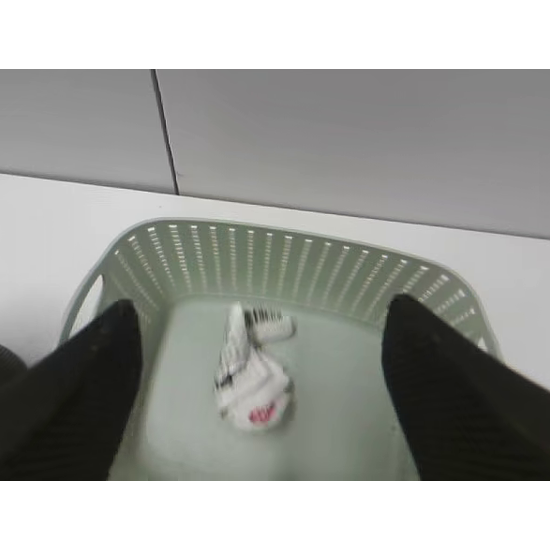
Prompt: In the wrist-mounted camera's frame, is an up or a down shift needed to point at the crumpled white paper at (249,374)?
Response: Down.

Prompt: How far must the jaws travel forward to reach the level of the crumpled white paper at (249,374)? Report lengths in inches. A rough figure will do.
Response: 4 inches.

